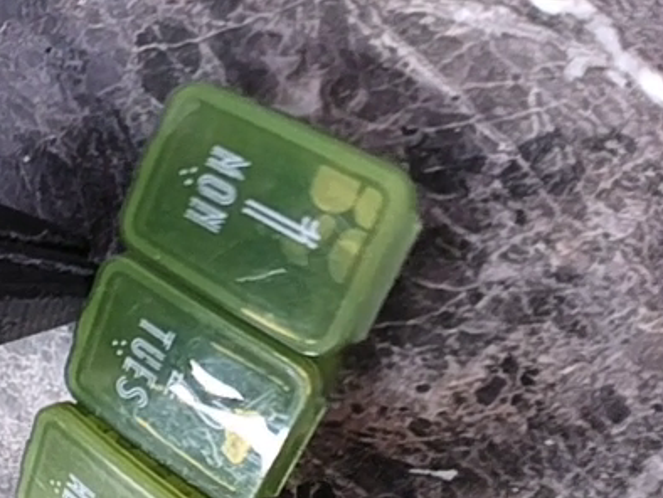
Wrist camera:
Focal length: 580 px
Is the surface at [9, 184] located more distant from the camera compared to the surface at [542, 407]? Answer yes or no. Answer: yes
Which of the surface at [32, 382] or the surface at [472, 185] is the shorter distance from the camera? Answer: surface at [472, 185]
how far away is the surface at [322, 137] from the camera in this shot
Answer in inches. Number only. Answer: 3.0
From where this photo was taken, how far away is the surface at [579, 26] in inches? Number only. Answer: 3.5
